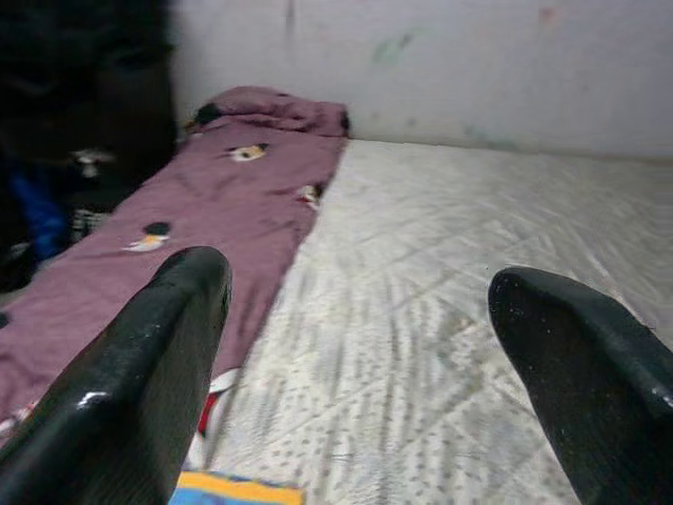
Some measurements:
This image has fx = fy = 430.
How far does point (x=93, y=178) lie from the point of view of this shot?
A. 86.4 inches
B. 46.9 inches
B.
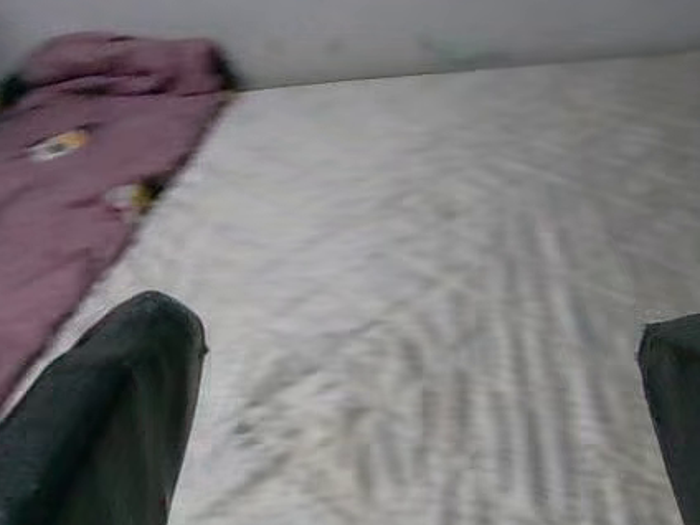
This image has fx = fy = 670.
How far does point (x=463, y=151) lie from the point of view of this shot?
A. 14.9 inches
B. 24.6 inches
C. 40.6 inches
C.
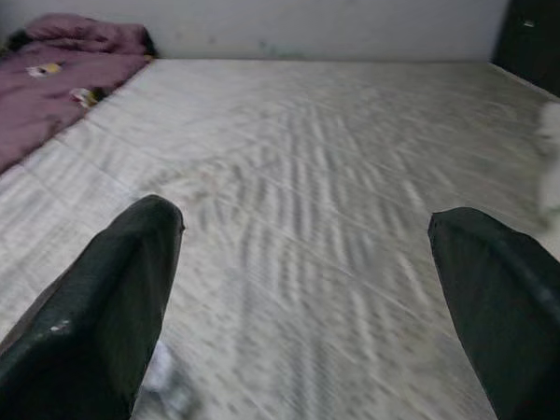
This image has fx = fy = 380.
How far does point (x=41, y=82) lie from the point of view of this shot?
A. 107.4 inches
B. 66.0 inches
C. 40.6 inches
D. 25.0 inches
C.
